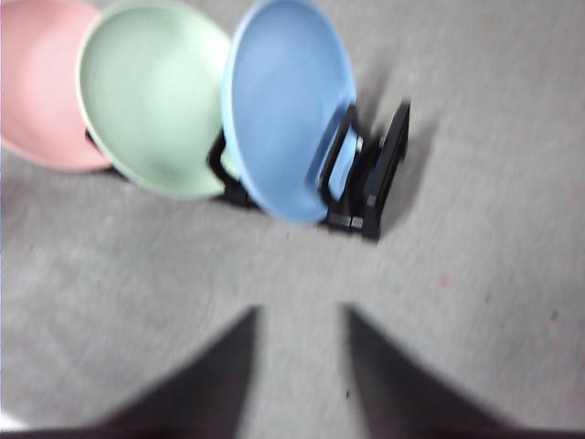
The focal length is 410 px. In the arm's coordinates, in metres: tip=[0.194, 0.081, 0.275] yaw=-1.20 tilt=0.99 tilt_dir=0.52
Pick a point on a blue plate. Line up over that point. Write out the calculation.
Blue plate: pixel (289, 86)
Spot straight below the gripper: (368, 433)
Offset right in the picture ≈ -0.038 m
Offset up in the picture ≈ 0.270 m
Picture right, in the arm's axes = (cos(yaw), sin(yaw)) = (cos(-1.20), sin(-1.20)) = (0.362, -0.932)
Picture up, in the arm's axes = (-sin(yaw), cos(yaw)) = (0.932, 0.362)
Move = offset right × picture right + offset up × picture up = -0.038 × (0.362, -0.932) + 0.270 × (0.932, 0.362) = (0.238, 0.133) m
Target = tip + move = (0.194, 0.081) + (0.238, 0.133) = (0.432, 0.214) m
Distance to move = √(0.238² + 0.133²) = 0.273 m
Already lined up (within 0.02 m)? 0.273 ≥ 0.02, so no
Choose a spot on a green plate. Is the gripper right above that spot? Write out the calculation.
Green plate: pixel (153, 57)
Spot straight below the gripper: (368, 433)
Offset right in the picture ≈ -0.178 m
Offset up in the picture ≈ 0.331 m
Picture right, in the arm's axes = (cos(yaw), sin(yaw)) = (cos(-1.20), sin(-1.20)) = (0.362, -0.932)
Picture up, in the arm's axes = (-sin(yaw), cos(yaw)) = (0.932, 0.362)
Move = offset right × picture right + offset up × picture up = -0.178 × (0.362, -0.932) + 0.331 × (0.932, 0.362) = (0.244, 0.286) m
Target = tip + move = (0.194, 0.081) + (0.244, 0.286) = (0.438, 0.367) m
Distance to move = √(0.244² + 0.286²) = 0.376 m
Lined up (within 0.02 m)? 0.376 ≥ 0.02, so no
